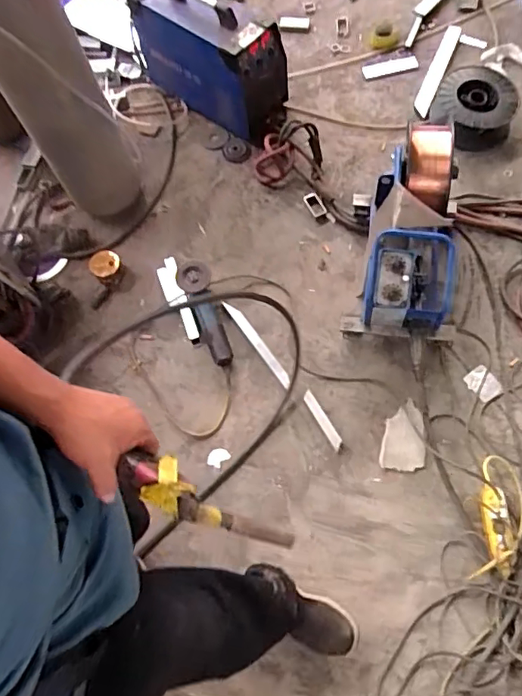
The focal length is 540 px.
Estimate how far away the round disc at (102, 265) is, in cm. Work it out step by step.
Edge pixels: (88, 265), (121, 265)
Real span ≈ 9.3 cm
Span in the image = 121 - 88 = 33 px
Depth = focal length × real span / span in the image = 540 × 9.3 / 33 = 152.2 cm
